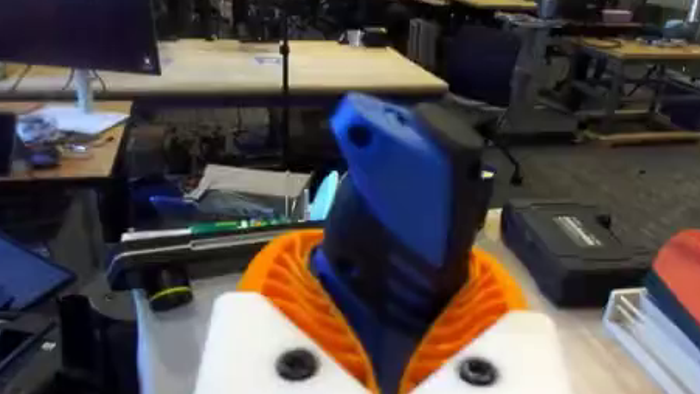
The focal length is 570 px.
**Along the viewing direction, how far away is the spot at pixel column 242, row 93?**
2.15 m

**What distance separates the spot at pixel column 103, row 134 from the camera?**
1.58 m

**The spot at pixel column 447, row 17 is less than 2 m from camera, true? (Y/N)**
N

